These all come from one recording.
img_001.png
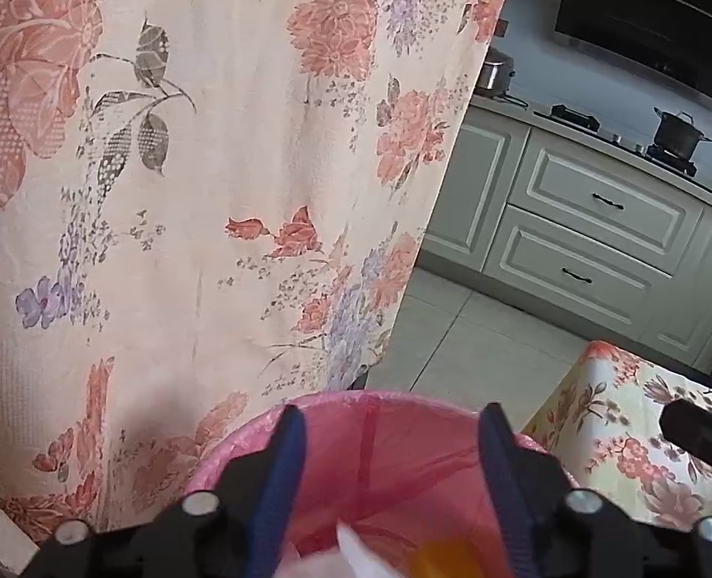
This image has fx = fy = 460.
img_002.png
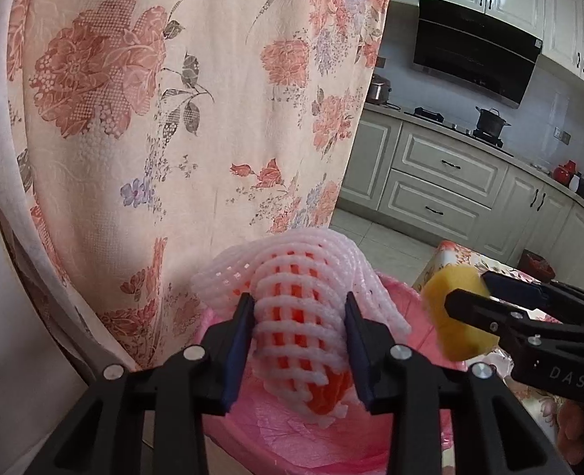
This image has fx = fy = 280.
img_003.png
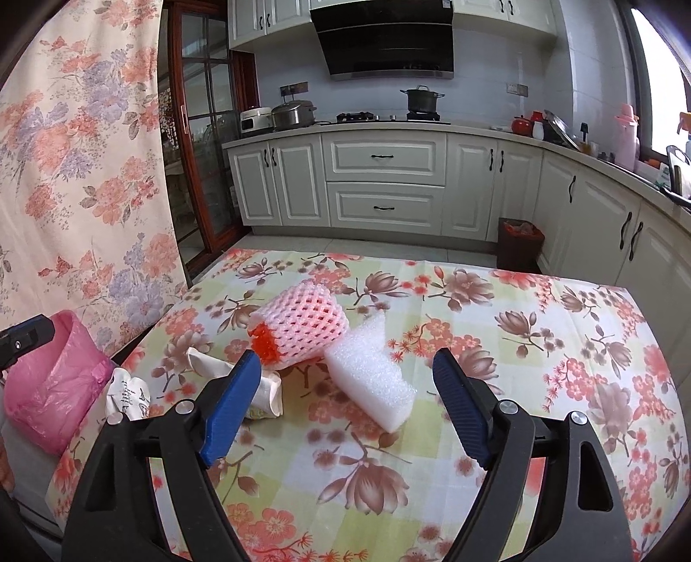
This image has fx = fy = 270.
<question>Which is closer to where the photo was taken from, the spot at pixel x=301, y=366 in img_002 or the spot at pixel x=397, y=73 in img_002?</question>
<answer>spot at pixel x=301, y=366 in img_002</answer>
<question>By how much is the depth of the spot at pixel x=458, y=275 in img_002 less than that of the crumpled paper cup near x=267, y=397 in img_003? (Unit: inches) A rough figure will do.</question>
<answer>1</answer>
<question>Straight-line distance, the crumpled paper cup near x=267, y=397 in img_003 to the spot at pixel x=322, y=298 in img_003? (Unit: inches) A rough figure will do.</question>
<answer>4</answer>
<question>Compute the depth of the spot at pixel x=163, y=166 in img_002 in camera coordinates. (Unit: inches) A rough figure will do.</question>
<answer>9</answer>
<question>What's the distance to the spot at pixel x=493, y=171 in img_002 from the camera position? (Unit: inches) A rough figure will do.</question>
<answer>53</answer>
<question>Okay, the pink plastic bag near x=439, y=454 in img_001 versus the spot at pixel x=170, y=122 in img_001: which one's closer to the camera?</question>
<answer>spot at pixel x=170, y=122 in img_001</answer>
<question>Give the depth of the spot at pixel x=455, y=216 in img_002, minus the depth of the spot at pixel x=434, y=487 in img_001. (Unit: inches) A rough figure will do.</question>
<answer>51</answer>
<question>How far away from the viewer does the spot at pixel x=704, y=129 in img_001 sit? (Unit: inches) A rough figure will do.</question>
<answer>62</answer>
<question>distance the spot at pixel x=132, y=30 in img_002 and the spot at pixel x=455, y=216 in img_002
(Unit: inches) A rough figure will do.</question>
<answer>74</answer>
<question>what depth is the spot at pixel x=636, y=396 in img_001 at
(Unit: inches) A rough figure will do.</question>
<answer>18</answer>
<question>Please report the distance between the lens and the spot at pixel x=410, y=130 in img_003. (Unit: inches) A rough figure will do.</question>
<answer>50</answer>
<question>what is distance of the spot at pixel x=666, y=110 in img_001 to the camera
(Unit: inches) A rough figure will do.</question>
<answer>65</answer>
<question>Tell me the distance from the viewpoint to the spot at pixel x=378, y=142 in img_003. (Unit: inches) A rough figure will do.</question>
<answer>54</answer>
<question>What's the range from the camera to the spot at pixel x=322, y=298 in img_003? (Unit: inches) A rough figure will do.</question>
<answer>9</answer>
